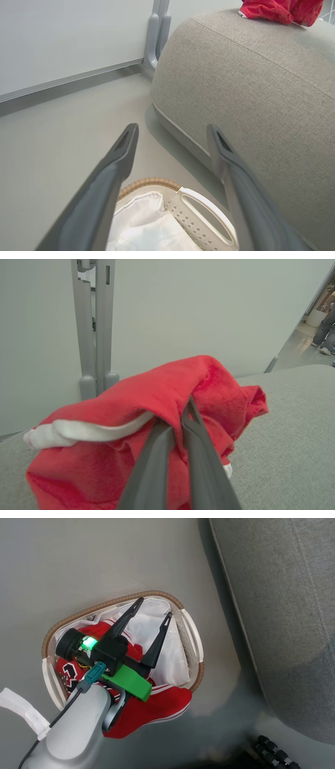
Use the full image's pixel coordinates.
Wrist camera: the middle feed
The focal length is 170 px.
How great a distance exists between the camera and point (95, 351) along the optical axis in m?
0.443

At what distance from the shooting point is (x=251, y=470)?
7.48 inches

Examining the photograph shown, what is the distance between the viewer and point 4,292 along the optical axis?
0.290 m

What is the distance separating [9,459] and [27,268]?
0.313 metres

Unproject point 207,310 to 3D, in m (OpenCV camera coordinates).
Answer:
(0.124, -0.231, 0.530)

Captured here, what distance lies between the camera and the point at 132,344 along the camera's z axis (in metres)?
0.476

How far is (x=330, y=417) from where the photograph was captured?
31.1 centimetres

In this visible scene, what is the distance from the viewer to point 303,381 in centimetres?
44.3

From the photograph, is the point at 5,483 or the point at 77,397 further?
the point at 77,397

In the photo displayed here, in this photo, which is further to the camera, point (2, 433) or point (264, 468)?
point (2, 433)

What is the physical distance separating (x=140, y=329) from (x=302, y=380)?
461mm

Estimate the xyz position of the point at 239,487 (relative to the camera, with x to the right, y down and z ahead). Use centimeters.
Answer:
(7.4, 10.6, 17.1)

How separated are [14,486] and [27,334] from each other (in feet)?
1.027

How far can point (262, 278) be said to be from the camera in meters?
0.561

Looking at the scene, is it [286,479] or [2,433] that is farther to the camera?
[2,433]

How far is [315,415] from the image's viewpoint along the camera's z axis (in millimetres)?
309

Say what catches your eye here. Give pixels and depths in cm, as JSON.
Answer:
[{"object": "grey post", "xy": [99, 328], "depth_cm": 41.0}, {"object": "seat", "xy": [315, 416], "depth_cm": 30.5}]

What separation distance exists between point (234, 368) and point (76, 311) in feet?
2.299
